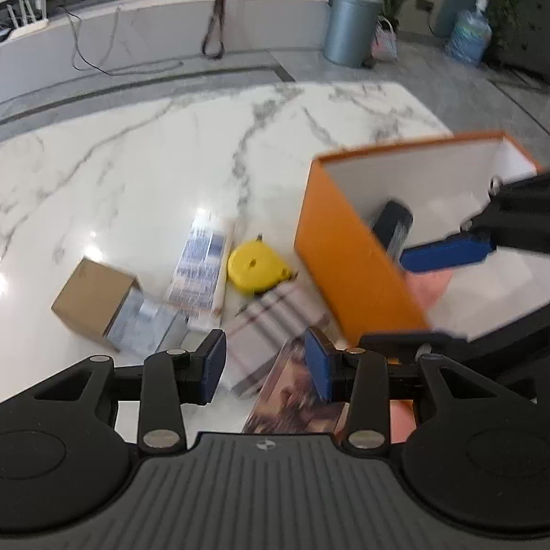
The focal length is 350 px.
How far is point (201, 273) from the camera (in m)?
0.308
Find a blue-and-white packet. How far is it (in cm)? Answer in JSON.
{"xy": [201, 267], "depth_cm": 31.0}
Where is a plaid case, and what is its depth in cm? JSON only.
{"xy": [273, 326], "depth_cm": 28.0}
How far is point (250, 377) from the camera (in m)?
0.255
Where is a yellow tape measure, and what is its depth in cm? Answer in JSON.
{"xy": [257, 267], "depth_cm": 31.4}
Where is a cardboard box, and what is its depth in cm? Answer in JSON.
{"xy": [95, 300], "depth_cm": 25.3}
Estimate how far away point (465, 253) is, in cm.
15.9
